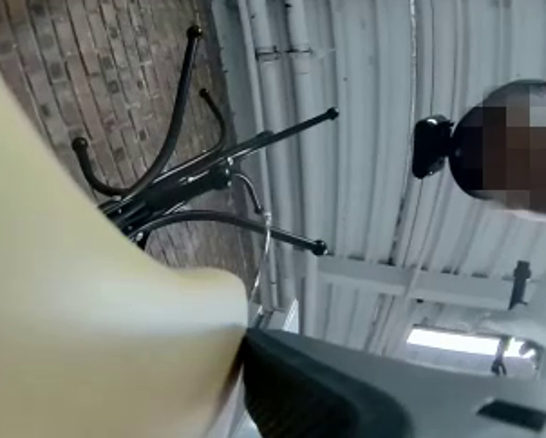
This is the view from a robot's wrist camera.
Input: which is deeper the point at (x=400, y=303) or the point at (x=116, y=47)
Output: the point at (x=400, y=303)
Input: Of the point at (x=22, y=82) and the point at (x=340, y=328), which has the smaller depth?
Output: the point at (x=22, y=82)
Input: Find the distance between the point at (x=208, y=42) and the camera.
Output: 112.1 cm
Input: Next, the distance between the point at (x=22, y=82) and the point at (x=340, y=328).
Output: 300.2 cm
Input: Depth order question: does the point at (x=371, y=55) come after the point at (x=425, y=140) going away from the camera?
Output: yep
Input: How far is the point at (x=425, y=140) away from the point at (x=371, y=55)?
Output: 126.0 cm
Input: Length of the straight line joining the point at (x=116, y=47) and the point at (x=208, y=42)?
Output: 58.1 cm
